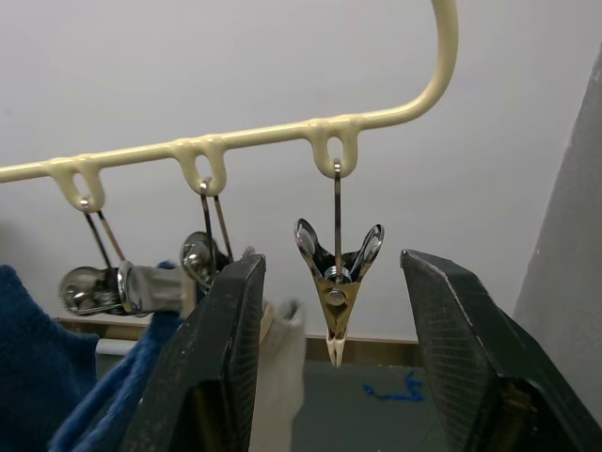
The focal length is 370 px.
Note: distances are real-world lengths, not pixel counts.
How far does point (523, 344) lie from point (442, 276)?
0.021 metres

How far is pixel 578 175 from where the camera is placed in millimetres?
683

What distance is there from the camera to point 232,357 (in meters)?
0.066

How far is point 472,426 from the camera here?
0.067m

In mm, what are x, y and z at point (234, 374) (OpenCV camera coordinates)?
(-12, 27, 66)

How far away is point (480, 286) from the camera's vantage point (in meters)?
0.077

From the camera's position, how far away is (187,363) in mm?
63

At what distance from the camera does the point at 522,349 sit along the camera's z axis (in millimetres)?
64

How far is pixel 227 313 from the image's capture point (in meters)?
0.072

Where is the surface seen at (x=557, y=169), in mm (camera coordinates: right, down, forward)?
(543, -114, 769)

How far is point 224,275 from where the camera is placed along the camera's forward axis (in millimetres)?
85

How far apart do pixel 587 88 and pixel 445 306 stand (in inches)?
32.12

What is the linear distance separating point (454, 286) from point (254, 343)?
0.149 feet

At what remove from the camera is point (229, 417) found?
0.063 metres

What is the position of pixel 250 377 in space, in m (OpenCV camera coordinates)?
(-0.011, 0.032, 0.077)

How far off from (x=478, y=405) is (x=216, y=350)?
48mm
